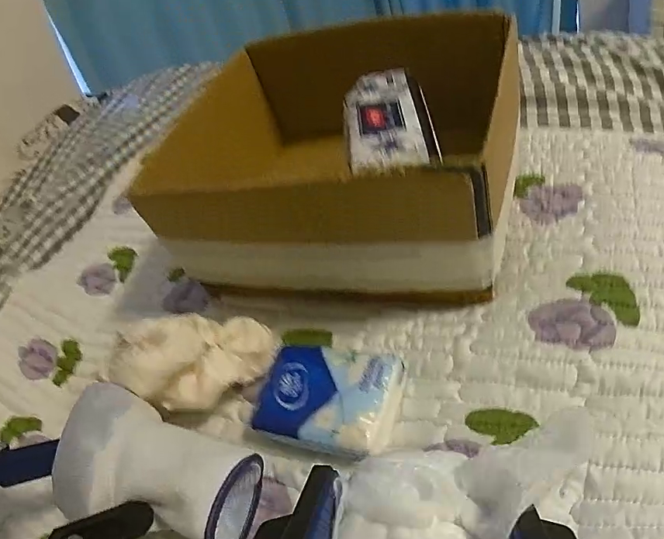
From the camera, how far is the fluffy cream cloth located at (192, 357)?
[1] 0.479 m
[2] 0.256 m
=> [2]
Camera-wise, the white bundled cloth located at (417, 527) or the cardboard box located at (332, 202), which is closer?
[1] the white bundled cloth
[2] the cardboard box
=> [1]
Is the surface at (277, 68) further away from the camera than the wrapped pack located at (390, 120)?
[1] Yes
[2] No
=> [1]
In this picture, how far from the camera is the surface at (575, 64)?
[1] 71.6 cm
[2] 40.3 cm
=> [2]
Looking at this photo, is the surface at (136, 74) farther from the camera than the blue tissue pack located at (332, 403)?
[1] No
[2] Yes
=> [2]
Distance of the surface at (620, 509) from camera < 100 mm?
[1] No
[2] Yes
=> [1]
